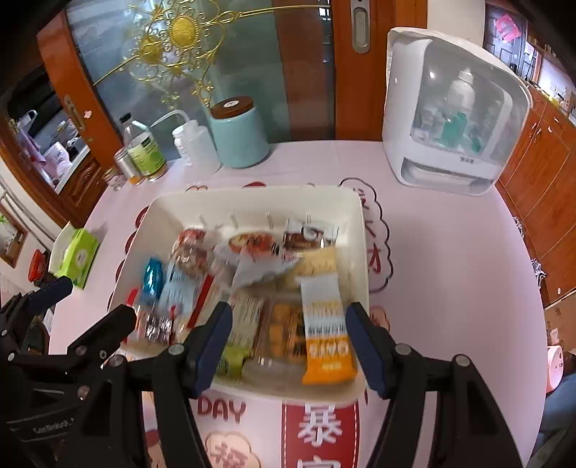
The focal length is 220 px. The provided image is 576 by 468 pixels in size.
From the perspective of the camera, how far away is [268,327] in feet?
0.74

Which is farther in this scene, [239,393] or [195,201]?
[195,201]

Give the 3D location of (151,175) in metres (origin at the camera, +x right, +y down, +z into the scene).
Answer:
(-0.348, -0.185, 0.460)

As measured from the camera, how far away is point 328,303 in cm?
22.4

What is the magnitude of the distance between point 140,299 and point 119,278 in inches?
1.67

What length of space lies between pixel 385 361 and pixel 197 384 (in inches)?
2.87

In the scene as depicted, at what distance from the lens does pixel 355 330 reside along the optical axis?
0.10 metres

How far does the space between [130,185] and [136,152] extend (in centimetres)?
14.9

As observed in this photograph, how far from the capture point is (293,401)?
155 mm

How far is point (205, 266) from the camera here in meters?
0.27

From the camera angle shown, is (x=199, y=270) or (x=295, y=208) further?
(x=295, y=208)

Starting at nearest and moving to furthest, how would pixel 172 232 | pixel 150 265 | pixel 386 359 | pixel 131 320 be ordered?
pixel 386 359
pixel 131 320
pixel 150 265
pixel 172 232

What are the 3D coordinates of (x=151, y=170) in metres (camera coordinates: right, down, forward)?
(-0.341, -0.193, 0.446)

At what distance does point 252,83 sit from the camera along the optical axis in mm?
384

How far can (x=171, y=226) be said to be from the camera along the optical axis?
0.34 meters

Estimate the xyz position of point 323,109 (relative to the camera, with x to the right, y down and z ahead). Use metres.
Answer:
(0.081, -0.323, 0.436)

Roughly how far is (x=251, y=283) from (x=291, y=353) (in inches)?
3.46

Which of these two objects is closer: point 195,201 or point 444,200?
point 195,201

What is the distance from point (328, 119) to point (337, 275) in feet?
1.31

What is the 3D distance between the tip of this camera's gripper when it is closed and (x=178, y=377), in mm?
79

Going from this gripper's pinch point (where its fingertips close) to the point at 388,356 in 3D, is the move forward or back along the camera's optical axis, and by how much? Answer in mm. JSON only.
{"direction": "back", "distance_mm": 54}

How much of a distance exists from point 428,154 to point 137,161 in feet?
2.00

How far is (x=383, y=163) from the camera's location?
40.9cm

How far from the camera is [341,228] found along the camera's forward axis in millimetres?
317

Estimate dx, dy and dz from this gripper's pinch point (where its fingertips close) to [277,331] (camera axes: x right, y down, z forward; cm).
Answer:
(-1.3, 5.2, 9.3)

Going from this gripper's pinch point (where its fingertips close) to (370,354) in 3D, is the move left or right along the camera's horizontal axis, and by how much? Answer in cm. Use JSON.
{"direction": "right", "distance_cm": 3.5}

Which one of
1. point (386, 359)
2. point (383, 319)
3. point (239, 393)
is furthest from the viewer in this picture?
point (383, 319)
